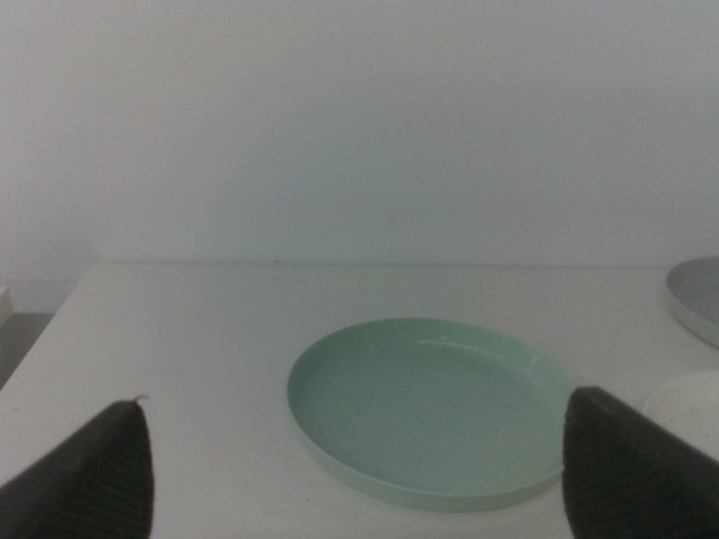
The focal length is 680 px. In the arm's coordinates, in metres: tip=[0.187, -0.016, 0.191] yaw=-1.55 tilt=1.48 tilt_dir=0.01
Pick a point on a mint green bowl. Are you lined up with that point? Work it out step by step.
Mint green bowl: pixel (433, 404)
Spot straight below the gripper: below the image
Offset right in the image ≈ 0.073 m
Offset up in the image ≈ 0.266 m
Image right, in the arm's axes = (cos(yaw), sin(yaw)) = (cos(-1.55), sin(-1.55)) = (0.021, -1.000)
Image up, in the arm's axes = (-sin(yaw), cos(yaw)) = (1.000, 0.021)
Move = offset right · image right + offset up · image up = 0.073 · (0.021, -1.000) + 0.266 · (1.000, 0.021) = (0.268, -0.067) m
Target = tip + move = (0.187, -0.016) + (0.268, -0.067) = (0.455, -0.083) m
Distance to move = √(0.268² + (-0.067)²) = 0.276 m
Lined up (within 0.02 m)? 0.276 ≥ 0.02, so no
